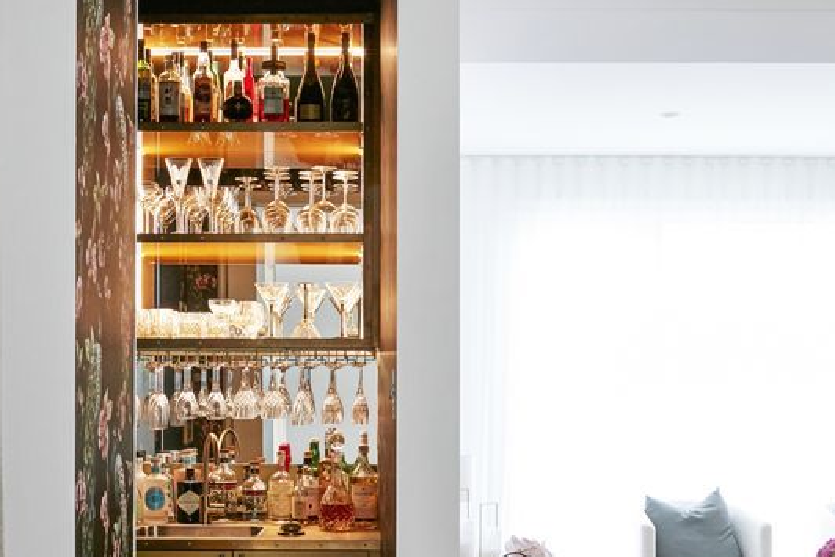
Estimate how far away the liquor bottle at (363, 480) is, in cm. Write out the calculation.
Edge pixels: (364, 433), (364, 527)
Actual span ≈ 30.1 cm
Apparent span = 527 - 433 = 94 px
Focal length ≈ 1340 px
Distance = focal length × actual span / apparent span = 1340 × 30.1 / 94 = 429.1 cm
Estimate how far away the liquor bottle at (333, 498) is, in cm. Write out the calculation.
Edge pixels: (335, 463), (335, 532)
Actual span ≈ 21.8 cm
Apparent span = 532 - 463 = 69 px
Distance = focal length × actual span / apparent span = 1340 × 21.8 / 69 = 423.4 cm
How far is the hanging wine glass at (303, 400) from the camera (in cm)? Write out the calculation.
Edge pixels: (303, 368), (303, 426)
Actual span ≈ 18.9 cm
Apparent span = 426 - 368 = 58 px
Distance = focal length × actual span / apparent span = 1340 × 18.9 / 58 = 436.7 cm
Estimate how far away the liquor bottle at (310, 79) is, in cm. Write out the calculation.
Edge pixels: (311, 28), (310, 123)
Actual span ≈ 30.5 cm
Apparent span = √((311 - 310)² + (123 - 28)²) = 95 px
Distance = focal length × actual span / apparent span = 1340 × 30.5 / 95 = 430.2 cm
